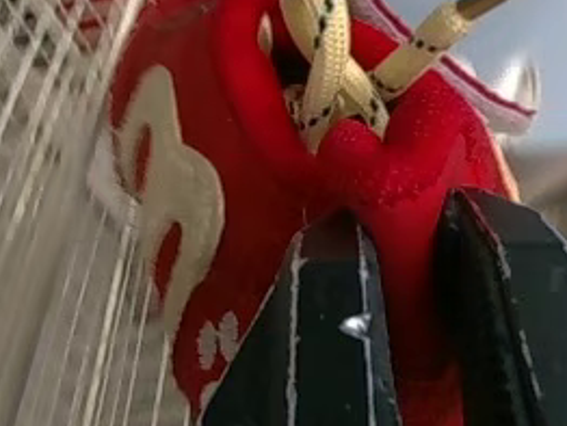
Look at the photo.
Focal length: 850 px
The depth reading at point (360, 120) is 11.3 cm.
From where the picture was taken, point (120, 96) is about 14.4 cm away.
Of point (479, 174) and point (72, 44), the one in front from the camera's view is point (479, 174).
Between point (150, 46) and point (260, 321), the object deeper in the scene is point (150, 46).
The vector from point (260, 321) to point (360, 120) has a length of 4.8 cm.
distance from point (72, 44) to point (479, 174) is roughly 25.9 cm
